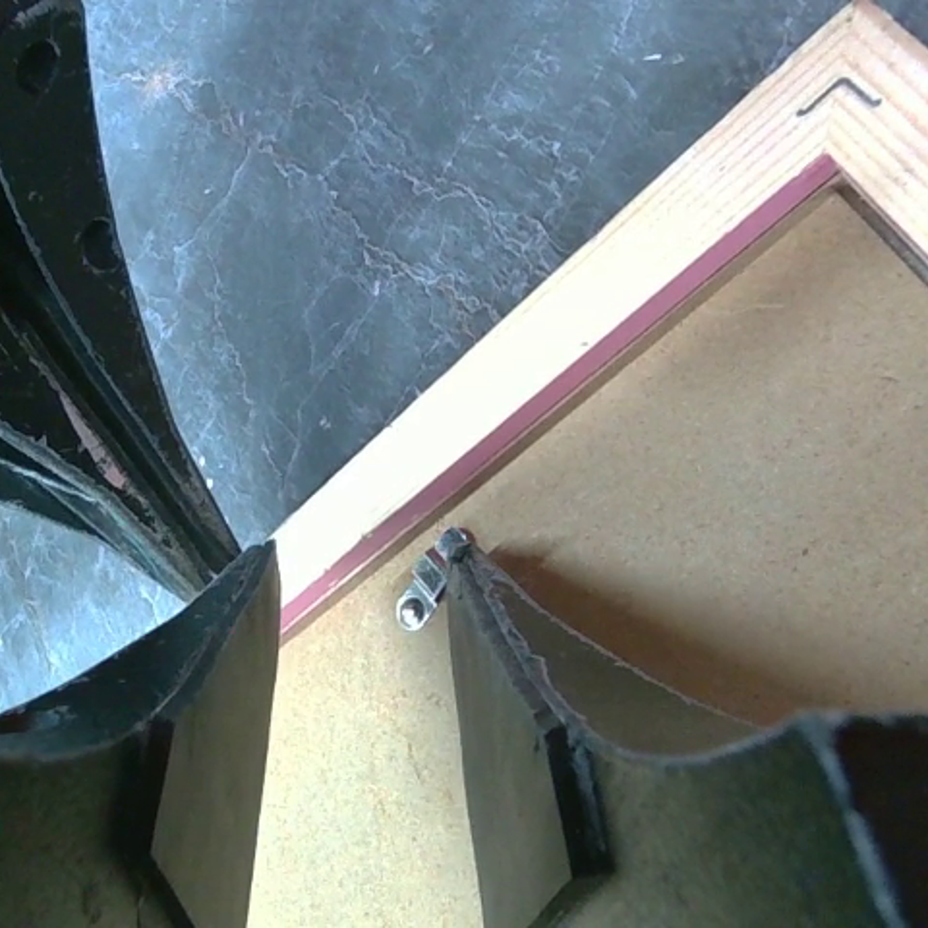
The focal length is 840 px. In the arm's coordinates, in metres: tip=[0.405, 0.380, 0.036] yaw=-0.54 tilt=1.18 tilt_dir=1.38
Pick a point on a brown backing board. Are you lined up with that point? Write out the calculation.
Brown backing board: at (753, 503)
Where the gripper would land if lowered vertically: (424, 564)
Gap right in the image ≈ 0.062 m
Gap up in the image ≈ 0.008 m
Image right, in the arm's axes = (cos(yaw), sin(yaw)) = (cos(-0.54), sin(-0.54)) = (0.858, -0.514)
Image up, in the arm's axes = (-sin(yaw), cos(yaw)) = (0.514, 0.858)
Move = gap right × image right + gap up × image up = 0.062 × (0.858, -0.514) + 0.008 × (0.514, 0.858) = (0.057, -0.025) m
Goal = tip + move = (0.405, 0.380) + (0.057, -0.025) = (0.462, 0.355) m
Distance to move = √(0.057² + (-0.025)²) = 0.062 m
Lined up (within 0.02 m)? 0.062 ≥ 0.02, so no
